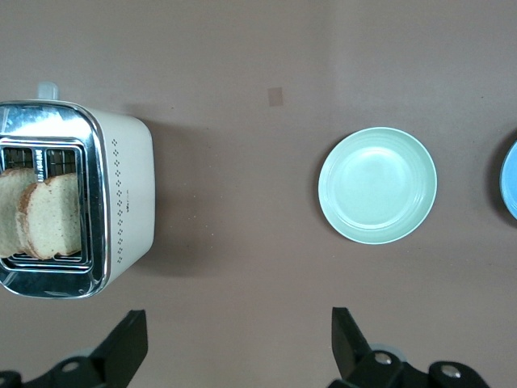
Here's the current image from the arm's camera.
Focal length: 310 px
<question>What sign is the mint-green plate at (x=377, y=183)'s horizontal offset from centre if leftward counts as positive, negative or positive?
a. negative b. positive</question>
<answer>a.</answer>
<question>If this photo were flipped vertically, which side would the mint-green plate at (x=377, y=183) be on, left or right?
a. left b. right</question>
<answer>b.</answer>
